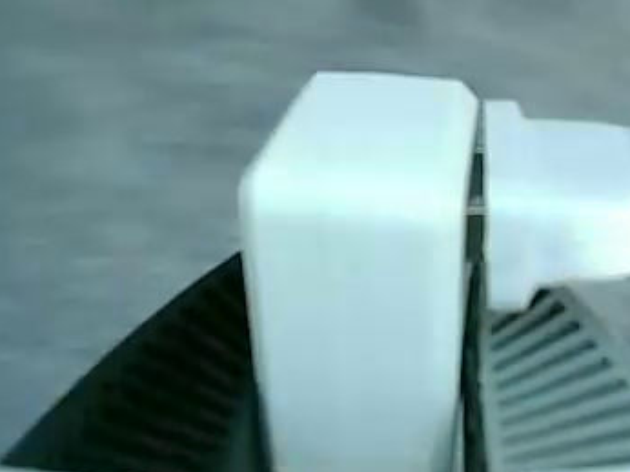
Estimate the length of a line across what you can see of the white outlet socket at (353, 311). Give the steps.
True size ~ 2.4 cm
Edge pixels: (249, 306), (463, 318)
Size in pixels = sqrt((463 - 249)**2 + (318 - 306)**2) = 214 px
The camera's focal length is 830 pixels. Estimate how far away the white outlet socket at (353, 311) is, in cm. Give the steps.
Distance = focal length * true size / size in pixels = 830 * 2.4 / 214 = 9.3 cm
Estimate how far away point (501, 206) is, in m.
0.097
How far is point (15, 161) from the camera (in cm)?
22.3
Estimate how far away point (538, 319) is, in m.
0.103
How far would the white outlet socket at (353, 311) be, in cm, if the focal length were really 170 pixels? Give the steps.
Distance = focal length * true size / size in pixels = 170 * 2.4 / 214 = 1.9 cm
